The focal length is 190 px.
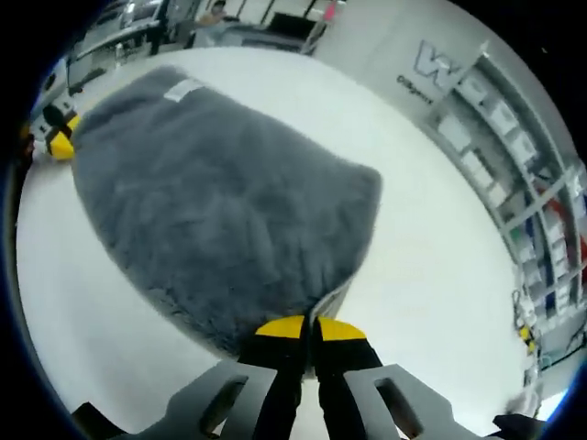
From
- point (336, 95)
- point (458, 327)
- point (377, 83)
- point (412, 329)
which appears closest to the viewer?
point (412, 329)

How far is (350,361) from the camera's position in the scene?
6.1 cm

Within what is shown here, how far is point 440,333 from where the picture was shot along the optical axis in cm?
15.9

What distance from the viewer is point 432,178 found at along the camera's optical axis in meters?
0.38

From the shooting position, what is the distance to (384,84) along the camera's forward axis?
69.65 inches

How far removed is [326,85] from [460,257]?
51.9cm

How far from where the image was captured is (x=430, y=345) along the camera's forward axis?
0.15 metres

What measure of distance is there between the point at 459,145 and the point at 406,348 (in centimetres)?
222.8

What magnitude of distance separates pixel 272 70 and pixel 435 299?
56.7 cm

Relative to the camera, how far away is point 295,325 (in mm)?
88

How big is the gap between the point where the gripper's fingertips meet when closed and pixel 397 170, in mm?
266

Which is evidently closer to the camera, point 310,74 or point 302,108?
point 302,108

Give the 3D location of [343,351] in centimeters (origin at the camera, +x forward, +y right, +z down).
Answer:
(6.9, 1.5, 5.2)

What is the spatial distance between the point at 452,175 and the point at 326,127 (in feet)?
1.81

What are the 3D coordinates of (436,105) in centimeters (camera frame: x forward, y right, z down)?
(123.1, 119.4, -112.7)

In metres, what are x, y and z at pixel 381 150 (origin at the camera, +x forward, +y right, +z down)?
(0.311, 0.133, -0.137)

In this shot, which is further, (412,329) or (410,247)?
(410,247)

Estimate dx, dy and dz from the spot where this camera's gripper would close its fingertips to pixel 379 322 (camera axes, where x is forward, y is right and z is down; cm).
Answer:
(1.2, 4.9, 2.3)

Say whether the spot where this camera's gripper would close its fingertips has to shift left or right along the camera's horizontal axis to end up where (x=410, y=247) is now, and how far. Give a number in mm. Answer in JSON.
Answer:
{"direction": "right", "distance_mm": 110}

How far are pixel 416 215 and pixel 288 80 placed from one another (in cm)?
39.0

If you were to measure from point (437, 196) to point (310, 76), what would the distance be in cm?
46.4

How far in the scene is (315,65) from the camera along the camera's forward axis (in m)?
0.60

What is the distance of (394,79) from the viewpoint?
165.7 cm

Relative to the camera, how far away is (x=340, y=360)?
0.06 metres

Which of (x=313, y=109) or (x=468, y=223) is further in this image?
(x=468, y=223)

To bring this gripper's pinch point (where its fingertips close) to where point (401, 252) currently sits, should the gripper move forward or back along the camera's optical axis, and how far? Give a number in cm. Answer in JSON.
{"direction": "forward", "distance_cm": 6.5}

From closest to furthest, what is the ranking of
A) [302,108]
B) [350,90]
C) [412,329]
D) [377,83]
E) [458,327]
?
[412,329]
[458,327]
[302,108]
[350,90]
[377,83]
